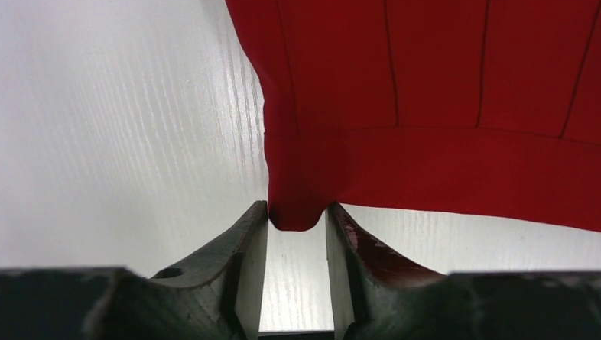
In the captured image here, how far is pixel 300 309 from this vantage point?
199mm

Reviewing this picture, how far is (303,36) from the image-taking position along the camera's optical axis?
13.0 centimetres

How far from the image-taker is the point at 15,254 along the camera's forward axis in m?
0.202

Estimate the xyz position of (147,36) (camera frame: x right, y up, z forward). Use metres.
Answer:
(-0.071, 0.062, 0.152)

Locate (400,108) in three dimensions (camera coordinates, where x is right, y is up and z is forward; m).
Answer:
(0.043, 0.027, 0.141)

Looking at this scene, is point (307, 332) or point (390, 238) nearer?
point (390, 238)

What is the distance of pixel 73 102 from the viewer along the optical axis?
0.165 metres

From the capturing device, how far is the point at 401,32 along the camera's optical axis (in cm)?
12.9

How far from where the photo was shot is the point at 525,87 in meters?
0.135

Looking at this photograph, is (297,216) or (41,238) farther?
(41,238)

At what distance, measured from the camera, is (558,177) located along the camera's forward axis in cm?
15.1

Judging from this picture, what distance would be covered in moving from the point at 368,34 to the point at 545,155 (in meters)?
0.097

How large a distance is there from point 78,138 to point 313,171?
126mm

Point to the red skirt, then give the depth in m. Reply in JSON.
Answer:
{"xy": [437, 97], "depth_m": 0.139}

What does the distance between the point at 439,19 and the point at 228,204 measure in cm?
13.2

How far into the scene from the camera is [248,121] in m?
0.163

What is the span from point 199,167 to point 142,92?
0.046 m

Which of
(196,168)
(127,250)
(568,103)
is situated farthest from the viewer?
(127,250)
